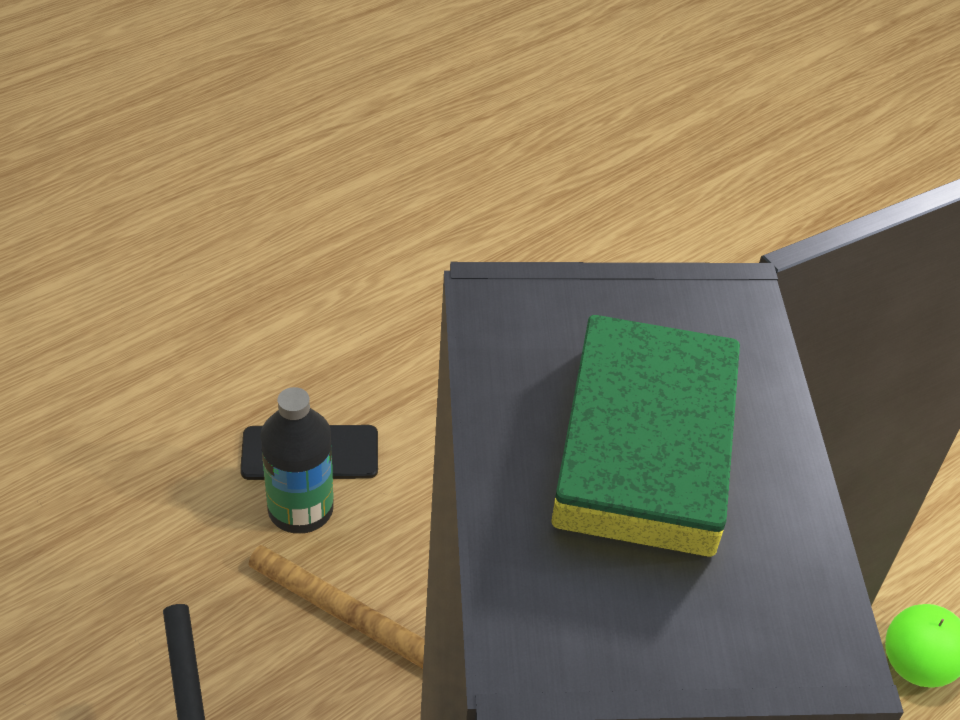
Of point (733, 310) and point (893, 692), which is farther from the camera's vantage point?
point (733, 310)

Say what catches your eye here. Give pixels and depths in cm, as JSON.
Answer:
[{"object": "sponge", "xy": [650, 436], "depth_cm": 59.4}]

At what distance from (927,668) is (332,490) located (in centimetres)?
60.2

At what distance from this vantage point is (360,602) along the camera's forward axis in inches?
51.82

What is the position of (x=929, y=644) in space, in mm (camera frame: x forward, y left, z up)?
(1268, -419, -265)

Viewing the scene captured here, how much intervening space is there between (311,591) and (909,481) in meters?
0.589

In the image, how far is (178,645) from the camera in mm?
1142

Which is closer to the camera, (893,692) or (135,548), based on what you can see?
(893,692)

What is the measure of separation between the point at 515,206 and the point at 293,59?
17.01 inches

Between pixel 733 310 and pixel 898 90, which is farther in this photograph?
pixel 898 90

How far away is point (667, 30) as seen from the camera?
2048mm

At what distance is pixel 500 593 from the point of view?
0.564 metres

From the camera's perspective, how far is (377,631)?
51.02 inches

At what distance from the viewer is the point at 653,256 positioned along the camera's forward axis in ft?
5.600

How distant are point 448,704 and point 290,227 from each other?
44.09 inches

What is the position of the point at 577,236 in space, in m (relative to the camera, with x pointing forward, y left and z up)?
(1.724, -0.124, 0.157)

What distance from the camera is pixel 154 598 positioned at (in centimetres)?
133.1

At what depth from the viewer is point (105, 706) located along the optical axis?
125.1 centimetres
